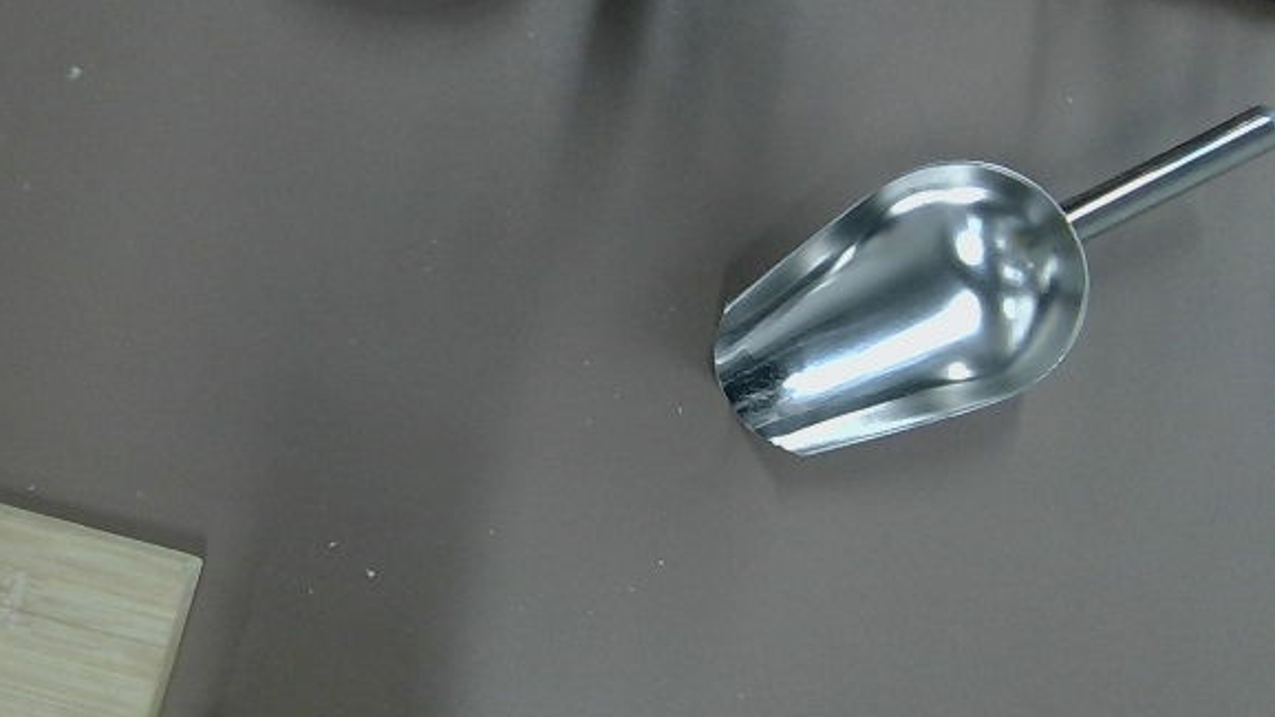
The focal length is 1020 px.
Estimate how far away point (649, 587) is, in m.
0.418
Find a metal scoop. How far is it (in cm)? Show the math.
Position in the image: (931, 301)
Edges: (970, 162), (1042, 375)
Apparent size = √((1042 − 970)² + (375 − 162)²) = 225 px
Real size ≈ 8.9 cm
Distance = focal length × real size ÷ apparent size = 1020 × 8.9 ÷ 225 = 40.3 cm
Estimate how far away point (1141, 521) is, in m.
0.432
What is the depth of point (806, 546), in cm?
42.4
